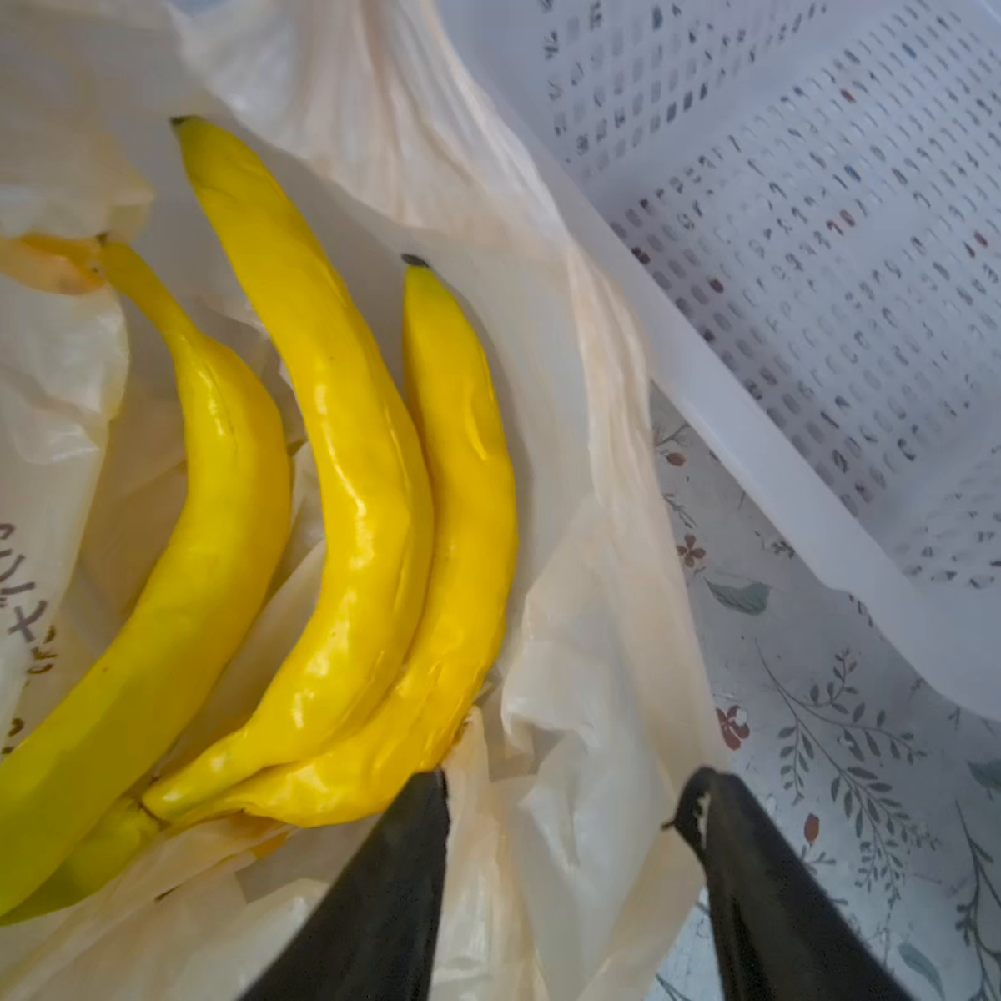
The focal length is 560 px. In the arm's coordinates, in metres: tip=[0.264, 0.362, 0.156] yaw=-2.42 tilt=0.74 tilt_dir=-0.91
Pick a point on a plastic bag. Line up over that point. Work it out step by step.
Plastic bag: at (389, 113)
Spot straight below the gripper: (557, 721)
Gap right in the image ≈ -0.039 m
Gap up in the image ≈ 0.117 m
Image right, in the arm's axes = (cos(yaw), sin(yaw)) = (cos(-2.42), sin(-2.42)) = (-0.751, -0.661)
Image up, in the arm's axes = (-sin(yaw), cos(yaw)) = (0.661, -0.751)
Move = gap right × image right + gap up × image up = -0.039 × (-0.751, -0.661) + 0.117 × (0.661, -0.751) = (0.107, -0.062) m
Target = tip + move = (0.264, 0.362) + (0.107, -0.062) = (0.371, 0.300) m
Distance to move = √(0.107² + (-0.062)²) = 0.124 m
Already lined up (within 0.02 m)? 0.124 ≥ 0.02, so no
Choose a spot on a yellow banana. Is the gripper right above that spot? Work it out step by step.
Yellow banana: at (339, 672)
Spot straight below the gripper: (557, 721)
Gap right in the image ≈ -0.068 m
Gap up in the image ≈ 0.018 m
Image right, in the arm's axes = (cos(yaw), sin(yaw)) = (cos(-2.42), sin(-2.42)) = (-0.751, -0.661)
Image up, in the arm's axes = (-sin(yaw), cos(yaw)) = (0.661, -0.751)
Move = gap right × image right + gap up × image up = -0.068 × (-0.751, -0.661) + 0.018 × (0.661, -0.751) = (0.063, 0.031) m
Target = tip + move = (0.264, 0.362) + (0.063, 0.031) = (0.327, 0.393) m
Distance to move = √(0.063² + 0.031²) = 0.070 m
Lined up (within 0.02 m)? 0.070 ≥ 0.02, so no
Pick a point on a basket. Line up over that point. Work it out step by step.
Basket: at (989, 248)
Spot straight below the gripper: (557, 721)
Gap right in the image ≈ 0.215 m
Gap up in the image ≈ 0.211 m
Image right, in the arm's axes = (cos(yaw), sin(yaw)) = (cos(-2.42), sin(-2.42)) = (-0.751, -0.661)
Image up, in the arm's axes = (-sin(yaw), cos(yaw)) = (0.661, -0.751)
Move = gap right × image right + gap up × image up = 0.215 × (-0.751, -0.661) + 0.211 × (0.661, -0.751) = (-0.022, -0.301) m
Target = tip + move = (0.264, 0.362) + (-0.022, -0.301) = (0.242, 0.061) m
Distance to move = √((-0.022)² + (-0.301)²) = 0.302 m
Already lined up (within 0.02 m)? 0.302 ≥ 0.02, so no
